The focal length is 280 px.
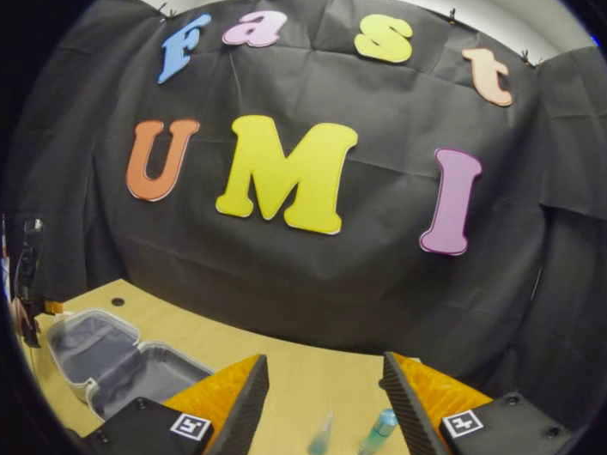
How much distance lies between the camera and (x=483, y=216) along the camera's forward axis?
0.707m

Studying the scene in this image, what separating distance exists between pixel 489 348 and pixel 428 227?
1.831ft

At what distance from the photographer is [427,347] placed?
2.500 ft

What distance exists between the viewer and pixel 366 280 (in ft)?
2.471

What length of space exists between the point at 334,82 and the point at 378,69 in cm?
14.8

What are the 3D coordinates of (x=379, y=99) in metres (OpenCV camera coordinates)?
(0.209, -0.429, 0.721)

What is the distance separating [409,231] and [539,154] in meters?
0.592

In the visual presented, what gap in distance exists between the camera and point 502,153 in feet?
2.208

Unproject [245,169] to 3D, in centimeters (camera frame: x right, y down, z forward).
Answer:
(-16.6, -19.3, 79.0)

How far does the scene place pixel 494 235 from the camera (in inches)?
27.90

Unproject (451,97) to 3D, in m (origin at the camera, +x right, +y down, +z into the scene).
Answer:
(0.433, -0.466, 0.689)

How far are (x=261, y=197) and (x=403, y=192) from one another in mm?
392

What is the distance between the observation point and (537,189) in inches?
26.88

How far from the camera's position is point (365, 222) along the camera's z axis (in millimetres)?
744

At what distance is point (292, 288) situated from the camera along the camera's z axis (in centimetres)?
79.2

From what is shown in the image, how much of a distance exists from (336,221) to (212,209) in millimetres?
369

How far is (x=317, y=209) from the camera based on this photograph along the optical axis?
766mm

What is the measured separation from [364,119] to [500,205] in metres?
0.499
